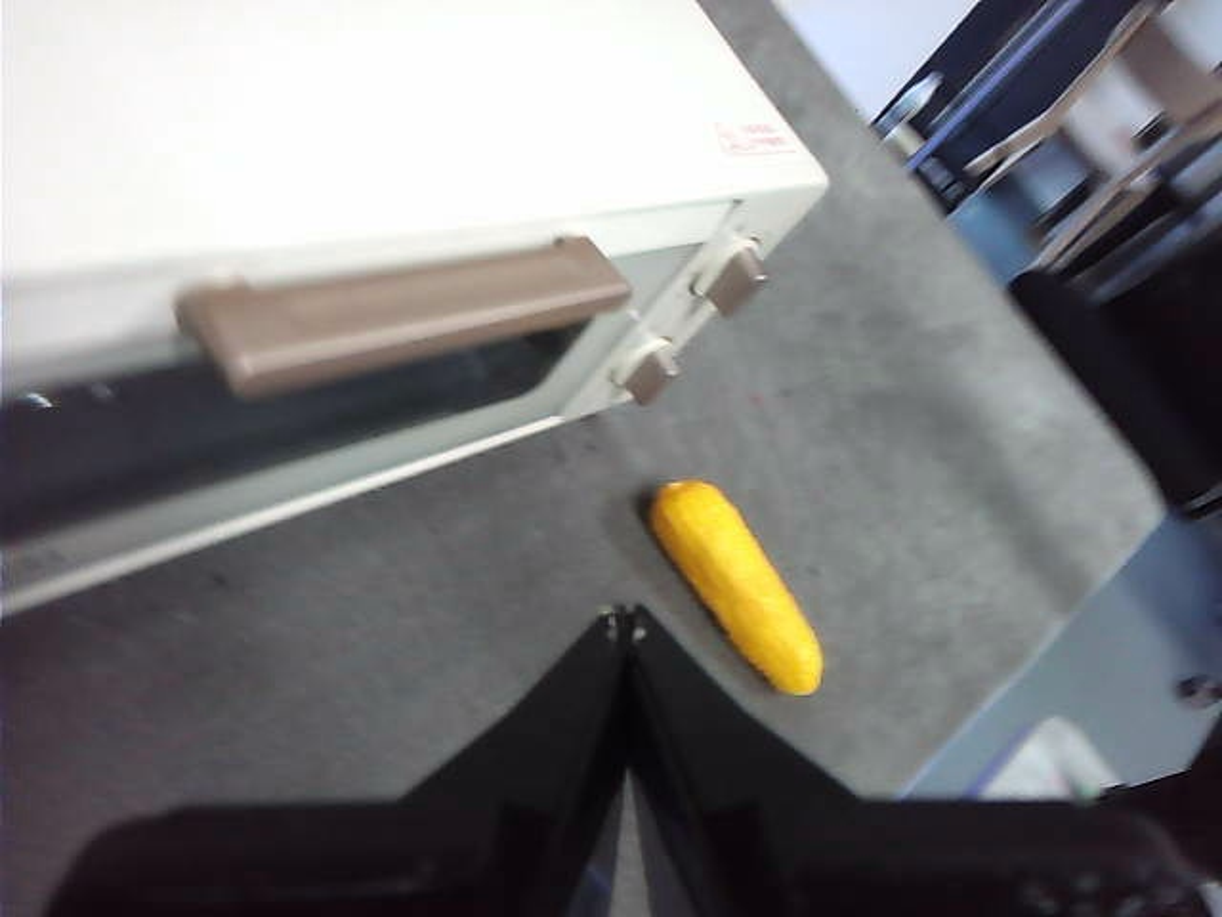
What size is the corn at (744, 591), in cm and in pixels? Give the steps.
Physical span ≈ 14.2 cm
Opposite edges: (666, 483), (816, 690)
Span in pixels = √((816 - 666)² + (690 - 483)²) = 256 px
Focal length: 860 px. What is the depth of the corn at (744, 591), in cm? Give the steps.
Distance from the camera = focal length × physical span / span in pixels = 860 × 14.2 / 256 = 47.7 cm
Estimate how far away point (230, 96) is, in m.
0.224
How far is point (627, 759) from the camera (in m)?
0.117
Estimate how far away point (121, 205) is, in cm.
19.2
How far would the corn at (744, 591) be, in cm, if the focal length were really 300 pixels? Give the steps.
Distance from the camera = focal length × physical span / span in pixels = 300 × 14.2 / 256 = 16.6 cm
